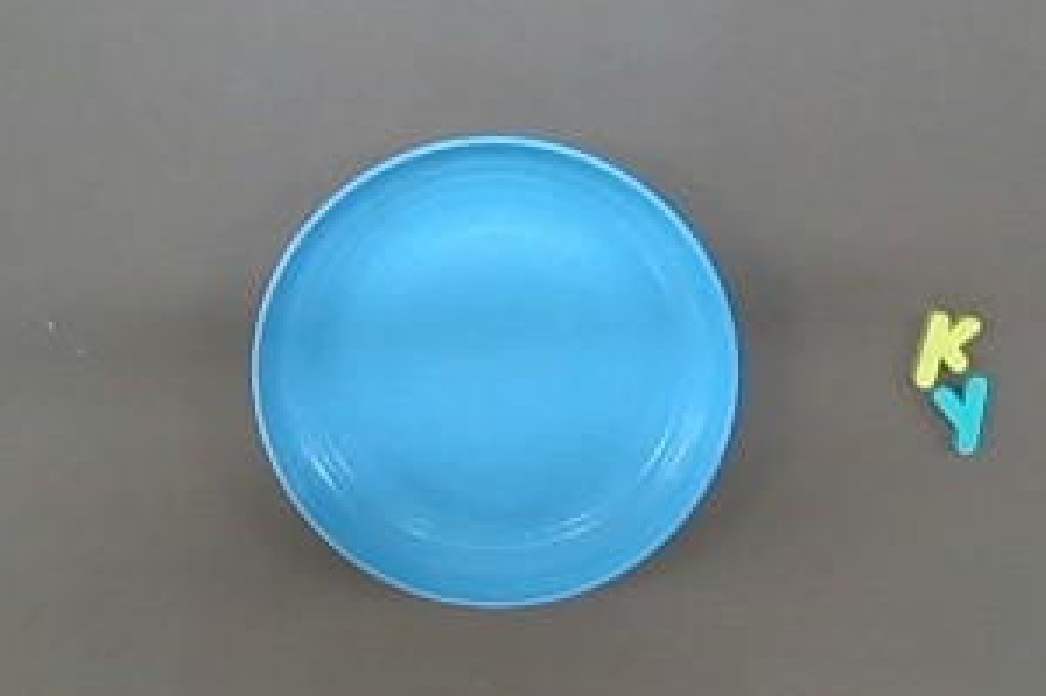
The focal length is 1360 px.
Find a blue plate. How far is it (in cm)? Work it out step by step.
Pixel: (491, 334)
Opposite edges: (253, 370), (736, 370)
Apparent size = 736 − 253 = 483 px
True size ≈ 19.7 cm
Depth = focal length × true size / apparent size = 1360 × 19.7 / 483 = 55.5 cm
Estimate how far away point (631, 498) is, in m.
0.578
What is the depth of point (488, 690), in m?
0.606
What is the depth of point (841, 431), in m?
0.585
